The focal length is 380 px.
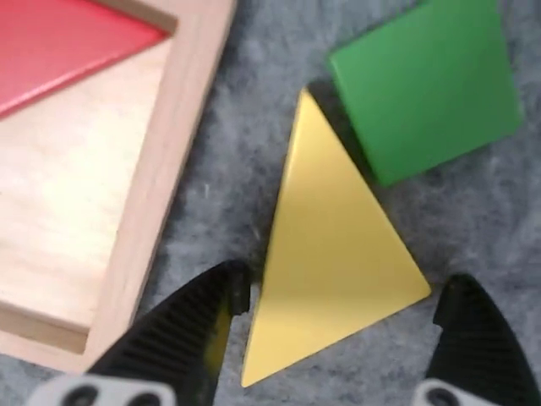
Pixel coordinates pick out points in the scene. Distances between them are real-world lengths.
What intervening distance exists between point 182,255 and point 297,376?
62mm

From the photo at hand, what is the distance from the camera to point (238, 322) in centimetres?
13.0

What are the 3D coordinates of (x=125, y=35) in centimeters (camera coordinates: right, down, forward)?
(-3.4, -4.0, 9.3)

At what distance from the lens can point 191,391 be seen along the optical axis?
0.256ft

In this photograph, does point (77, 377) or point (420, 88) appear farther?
point (420, 88)

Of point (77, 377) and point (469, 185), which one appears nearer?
point (77, 377)

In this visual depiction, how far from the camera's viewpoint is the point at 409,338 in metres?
0.131

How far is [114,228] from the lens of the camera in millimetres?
116

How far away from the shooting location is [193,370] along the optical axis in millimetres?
83

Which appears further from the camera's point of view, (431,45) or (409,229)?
(409,229)

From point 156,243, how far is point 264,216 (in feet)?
0.110

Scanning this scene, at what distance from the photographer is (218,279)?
111 millimetres

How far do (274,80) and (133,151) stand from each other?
0.142 feet

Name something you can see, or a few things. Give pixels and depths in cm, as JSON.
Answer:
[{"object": "wooden tray", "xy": [183, 161], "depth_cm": 10.5}]

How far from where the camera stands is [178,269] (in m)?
0.123

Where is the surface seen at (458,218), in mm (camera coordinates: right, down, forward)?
(57, 6, 114)

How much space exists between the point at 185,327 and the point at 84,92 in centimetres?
6.6

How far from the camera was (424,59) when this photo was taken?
0.306ft
